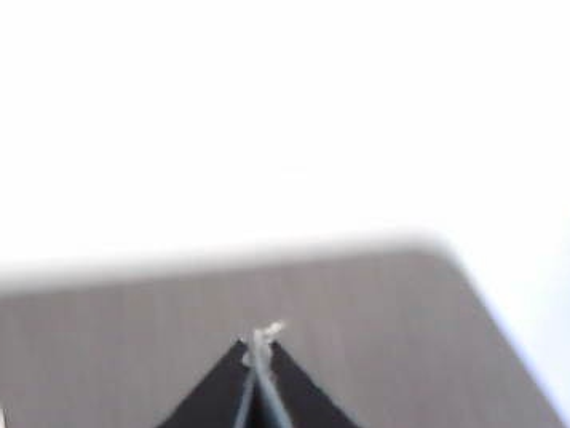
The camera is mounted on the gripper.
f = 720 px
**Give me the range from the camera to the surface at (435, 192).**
~34.5 in.

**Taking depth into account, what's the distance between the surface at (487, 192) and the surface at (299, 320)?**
~11.3 in.

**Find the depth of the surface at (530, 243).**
~37.3 in.

